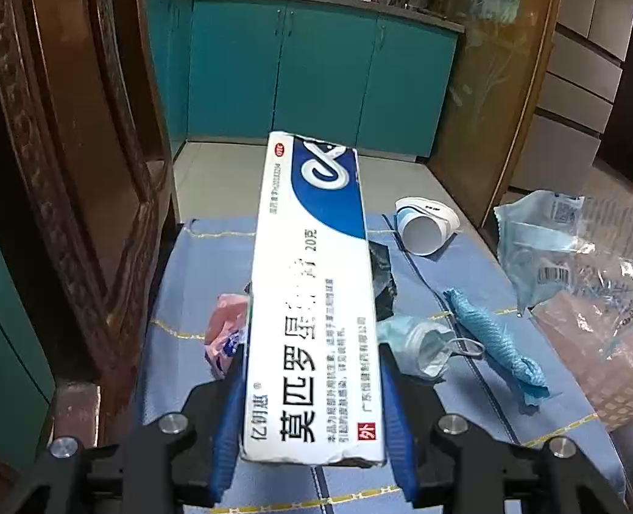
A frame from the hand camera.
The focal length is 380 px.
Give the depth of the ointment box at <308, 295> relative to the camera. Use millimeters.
108 millimeters
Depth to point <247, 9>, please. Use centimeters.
138.0 centimeters
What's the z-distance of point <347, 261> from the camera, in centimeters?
11.8 centimeters
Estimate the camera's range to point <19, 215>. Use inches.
4.6 inches
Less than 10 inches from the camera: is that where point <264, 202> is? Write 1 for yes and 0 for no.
1
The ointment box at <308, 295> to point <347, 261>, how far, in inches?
0.7 inches
